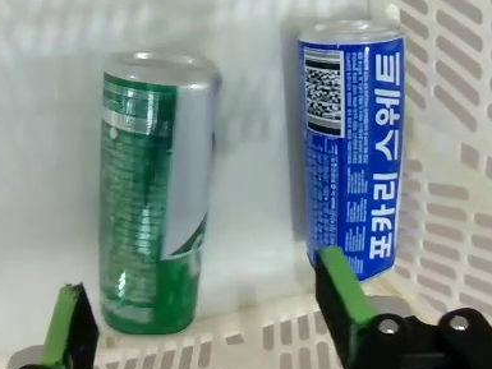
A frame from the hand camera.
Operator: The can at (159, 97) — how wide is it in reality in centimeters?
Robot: 5.2
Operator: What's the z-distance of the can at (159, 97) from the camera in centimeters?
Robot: 19.2
